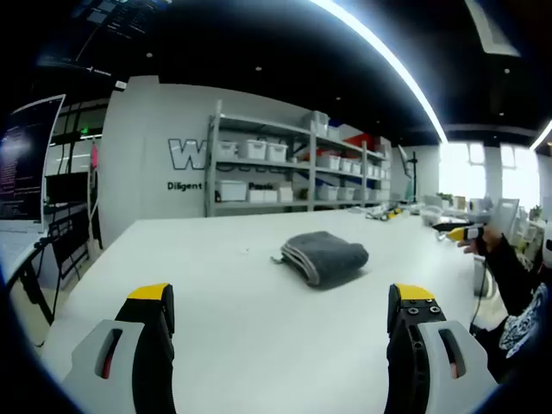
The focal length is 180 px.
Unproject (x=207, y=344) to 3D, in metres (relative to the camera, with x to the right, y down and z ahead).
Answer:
(-0.094, 0.180, 0.175)

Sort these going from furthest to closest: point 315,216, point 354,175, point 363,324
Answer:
point 354,175 → point 315,216 → point 363,324

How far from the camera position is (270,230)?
2.661 feet

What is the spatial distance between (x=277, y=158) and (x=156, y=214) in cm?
190.4

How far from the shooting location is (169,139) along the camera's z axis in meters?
2.183

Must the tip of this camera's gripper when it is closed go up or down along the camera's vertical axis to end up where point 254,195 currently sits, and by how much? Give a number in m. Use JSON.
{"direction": "up", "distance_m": 0.212}

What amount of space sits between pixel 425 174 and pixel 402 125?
171.5cm

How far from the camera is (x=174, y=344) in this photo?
6.22 inches

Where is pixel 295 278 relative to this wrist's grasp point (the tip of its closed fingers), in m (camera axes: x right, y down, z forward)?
(0.039, 0.110, 0.264)

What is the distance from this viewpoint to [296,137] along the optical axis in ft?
9.672

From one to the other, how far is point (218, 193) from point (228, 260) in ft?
6.964

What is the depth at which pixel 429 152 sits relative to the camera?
13.095 feet

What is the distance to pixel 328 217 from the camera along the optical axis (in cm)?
121.6

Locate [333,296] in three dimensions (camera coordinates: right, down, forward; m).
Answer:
(0.104, 0.172, 0.311)

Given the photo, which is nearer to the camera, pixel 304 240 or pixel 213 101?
pixel 304 240

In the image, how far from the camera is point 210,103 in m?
2.439

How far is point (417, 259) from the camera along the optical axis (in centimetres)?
44.7

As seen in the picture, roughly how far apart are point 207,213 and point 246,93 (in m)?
2.129

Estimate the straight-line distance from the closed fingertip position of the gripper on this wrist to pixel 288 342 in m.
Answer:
0.150

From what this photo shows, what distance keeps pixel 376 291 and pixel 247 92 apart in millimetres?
3338

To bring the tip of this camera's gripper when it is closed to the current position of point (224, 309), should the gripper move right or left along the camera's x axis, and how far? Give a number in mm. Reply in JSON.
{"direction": "left", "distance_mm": 88}

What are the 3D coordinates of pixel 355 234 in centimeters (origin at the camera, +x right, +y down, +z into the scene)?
(34.6, 12.5, 77.3)

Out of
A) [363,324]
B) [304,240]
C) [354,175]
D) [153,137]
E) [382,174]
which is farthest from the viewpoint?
[382,174]

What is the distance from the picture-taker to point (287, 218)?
1.132 meters

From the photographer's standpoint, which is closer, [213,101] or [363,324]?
[363,324]

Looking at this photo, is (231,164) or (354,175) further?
(354,175)

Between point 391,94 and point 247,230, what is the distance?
11.886 feet
